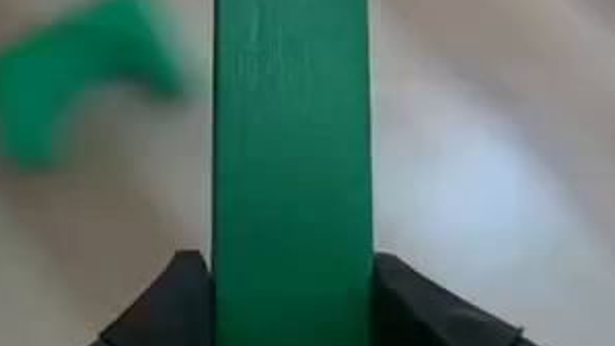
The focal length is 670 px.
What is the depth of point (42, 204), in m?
0.21
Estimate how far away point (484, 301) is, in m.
0.18
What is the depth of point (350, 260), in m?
0.10
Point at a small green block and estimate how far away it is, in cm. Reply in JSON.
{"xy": [103, 44], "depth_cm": 19.6}
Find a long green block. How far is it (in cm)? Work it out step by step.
Pixel: (291, 147)
Endpoints: (212, 205), (371, 205)
Apparent size = 371 - 212 = 159 px
Real size ≈ 2.3 cm
Distance = focal length · real size / apparent size = 670 · 2.3 / 159 = 9.7 cm
